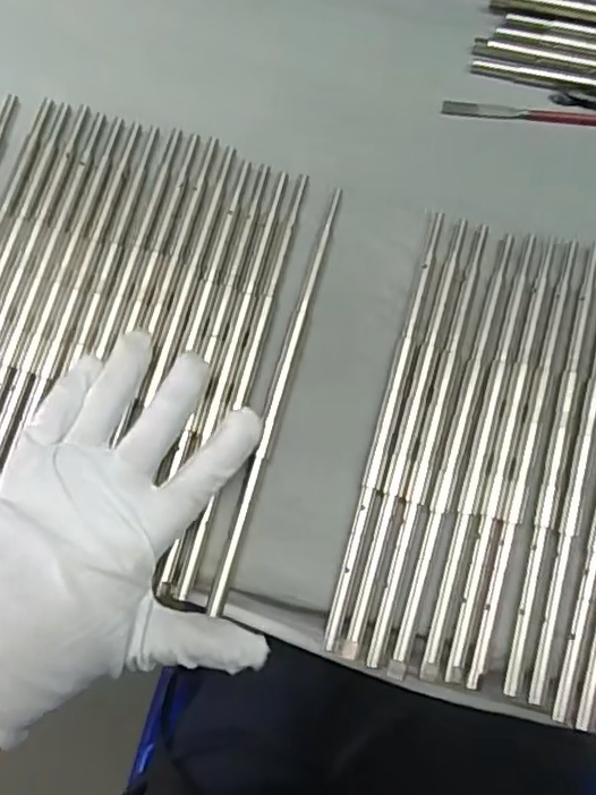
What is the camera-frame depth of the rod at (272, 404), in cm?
31.9
